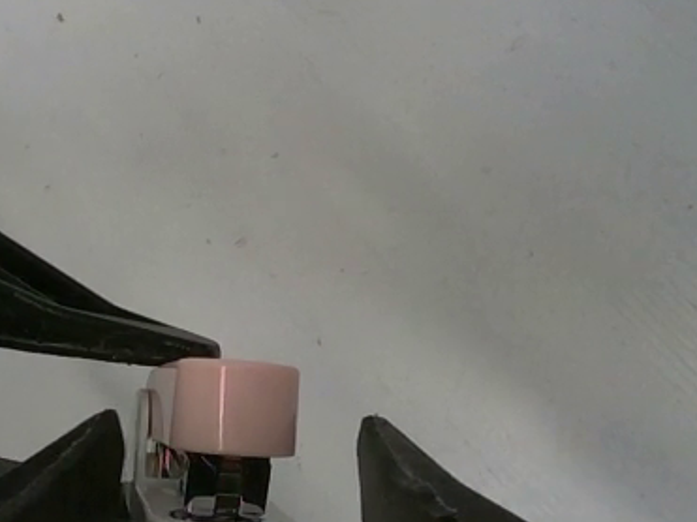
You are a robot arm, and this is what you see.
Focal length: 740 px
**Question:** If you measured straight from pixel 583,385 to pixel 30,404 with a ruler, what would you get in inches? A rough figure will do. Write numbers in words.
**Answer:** twelve inches

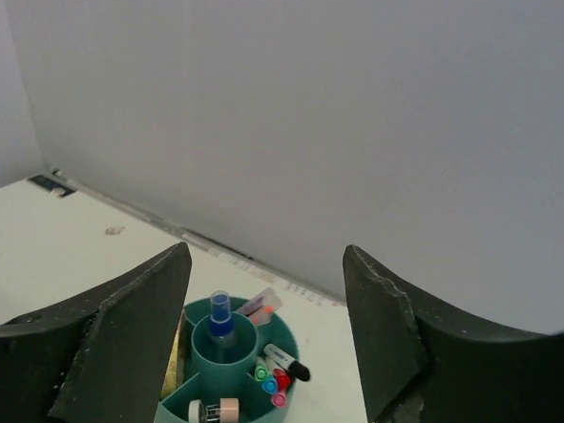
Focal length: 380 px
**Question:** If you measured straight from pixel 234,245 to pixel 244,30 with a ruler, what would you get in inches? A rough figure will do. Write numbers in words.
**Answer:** fourteen inches

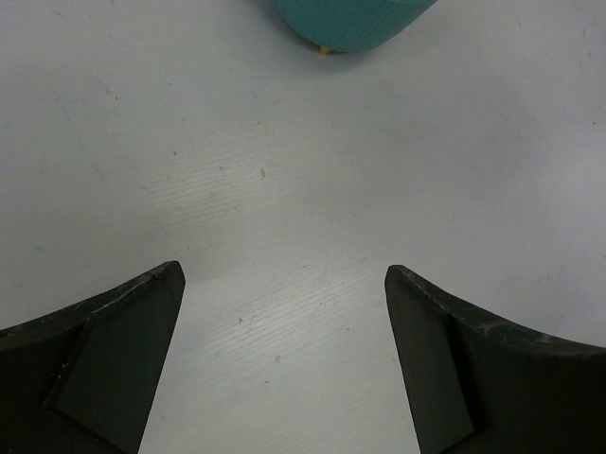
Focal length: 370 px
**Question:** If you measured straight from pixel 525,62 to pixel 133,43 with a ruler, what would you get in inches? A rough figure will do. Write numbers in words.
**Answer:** sixteen inches

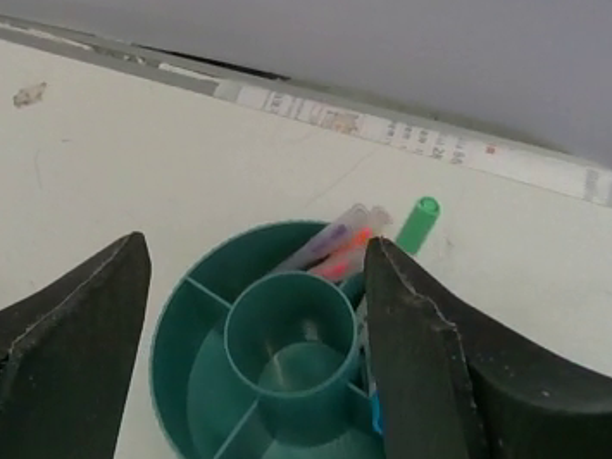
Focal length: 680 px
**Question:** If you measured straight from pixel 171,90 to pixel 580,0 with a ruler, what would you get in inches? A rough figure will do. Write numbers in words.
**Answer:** thirteen inches

